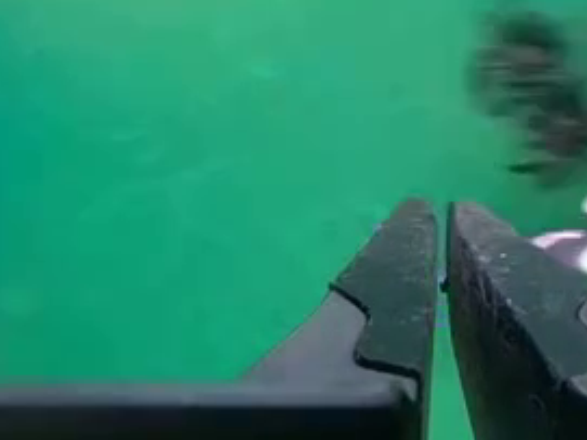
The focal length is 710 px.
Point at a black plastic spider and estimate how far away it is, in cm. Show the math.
Position in the image: (531, 87)
Endpoints: (488, 20), (577, 163)
Size in pixels = sqrt((577 - 488)^2 + (163 - 20)^2) = 168 px
Physical size ≈ 4.0 cm
Depth = focal length * physical size / size in pixels = 710 * 4.0 / 168 = 16.9 cm
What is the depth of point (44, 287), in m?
0.23
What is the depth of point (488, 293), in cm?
7.8
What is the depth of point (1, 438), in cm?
3.4
